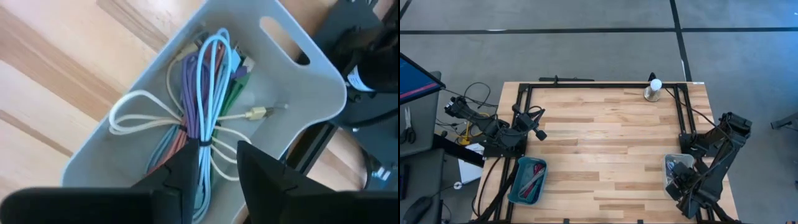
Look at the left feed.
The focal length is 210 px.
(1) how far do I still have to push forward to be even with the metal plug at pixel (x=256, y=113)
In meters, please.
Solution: approx. 0.12 m
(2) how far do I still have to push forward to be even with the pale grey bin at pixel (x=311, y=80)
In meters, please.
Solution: approx. 0.09 m
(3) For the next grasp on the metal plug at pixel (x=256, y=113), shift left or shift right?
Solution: right
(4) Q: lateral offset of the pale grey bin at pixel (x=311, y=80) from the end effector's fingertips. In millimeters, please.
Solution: 91 mm to the right
